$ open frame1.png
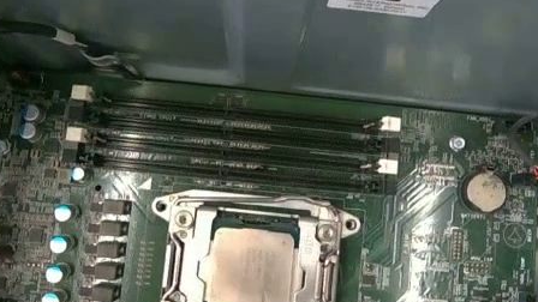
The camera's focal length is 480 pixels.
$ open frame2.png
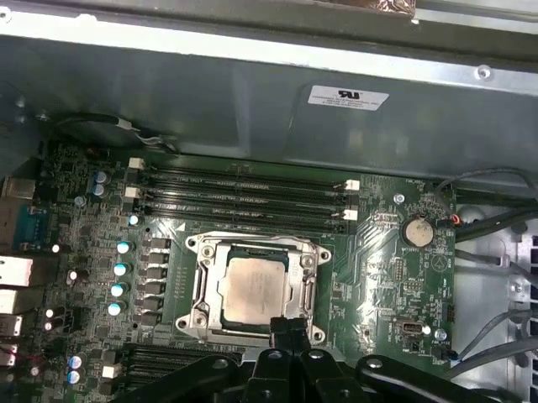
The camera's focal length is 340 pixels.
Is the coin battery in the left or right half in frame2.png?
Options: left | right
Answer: right
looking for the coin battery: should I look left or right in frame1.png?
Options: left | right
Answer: right
